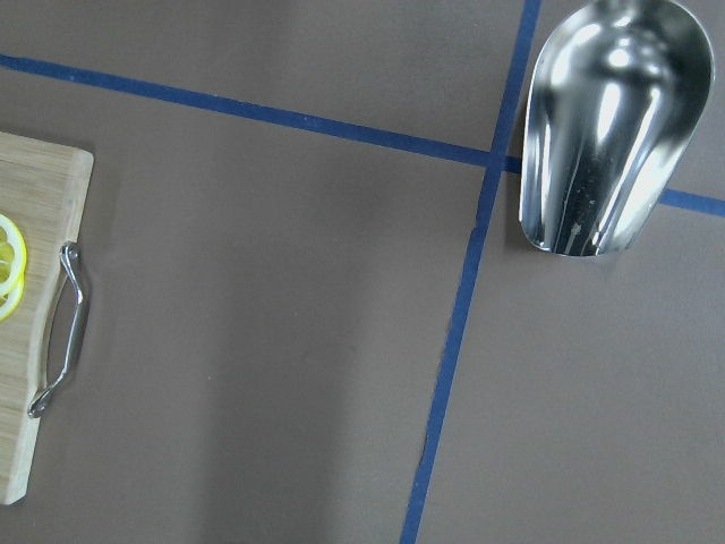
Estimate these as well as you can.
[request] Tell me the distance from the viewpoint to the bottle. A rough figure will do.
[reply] I'd need a view that shows the bottle, and this one doesn't.
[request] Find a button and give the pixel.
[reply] I don't see a button.
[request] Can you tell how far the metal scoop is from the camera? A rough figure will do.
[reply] 12 inches.
